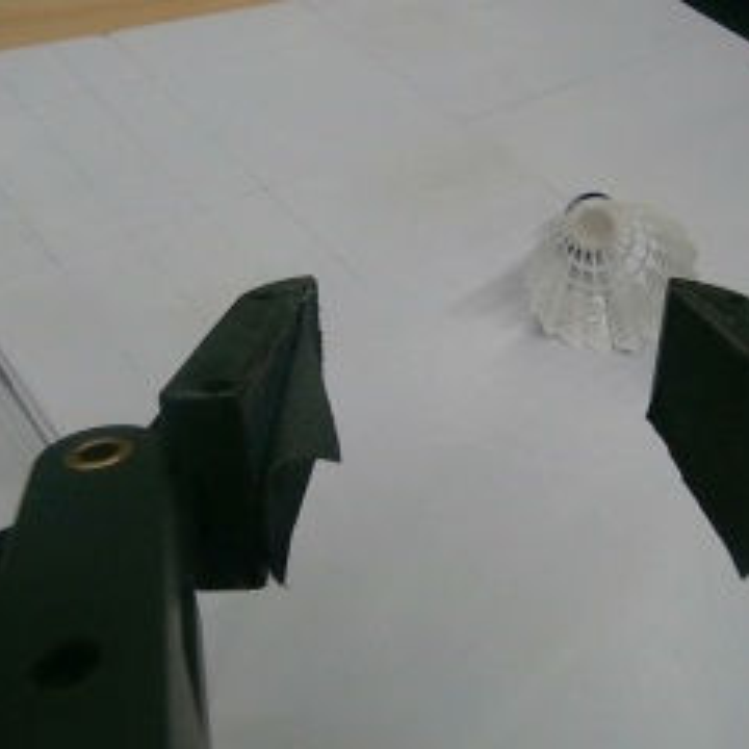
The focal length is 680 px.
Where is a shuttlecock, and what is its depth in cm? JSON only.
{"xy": [607, 269], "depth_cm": 29.5}
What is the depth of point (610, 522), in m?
0.221
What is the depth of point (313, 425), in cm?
9.8
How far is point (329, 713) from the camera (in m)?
0.170
